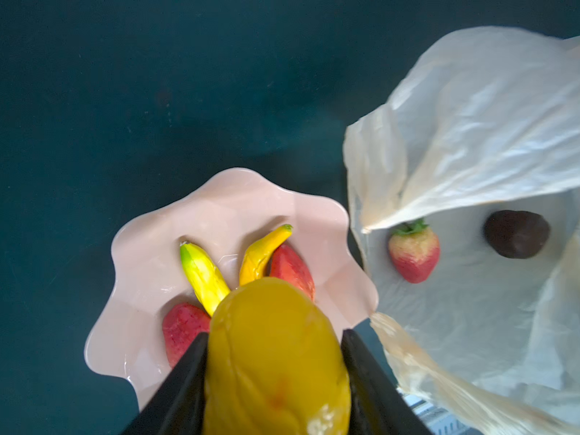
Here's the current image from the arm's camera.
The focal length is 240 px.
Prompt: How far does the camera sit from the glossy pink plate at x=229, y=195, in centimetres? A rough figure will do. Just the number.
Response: 21

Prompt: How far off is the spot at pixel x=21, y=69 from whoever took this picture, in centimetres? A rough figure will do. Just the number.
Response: 19

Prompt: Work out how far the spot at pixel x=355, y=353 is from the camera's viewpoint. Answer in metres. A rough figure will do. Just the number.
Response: 0.08

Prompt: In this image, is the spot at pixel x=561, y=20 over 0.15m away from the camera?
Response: yes

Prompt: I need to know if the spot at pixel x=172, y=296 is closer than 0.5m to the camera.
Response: yes

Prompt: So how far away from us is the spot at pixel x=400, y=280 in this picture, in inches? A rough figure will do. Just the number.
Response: 13

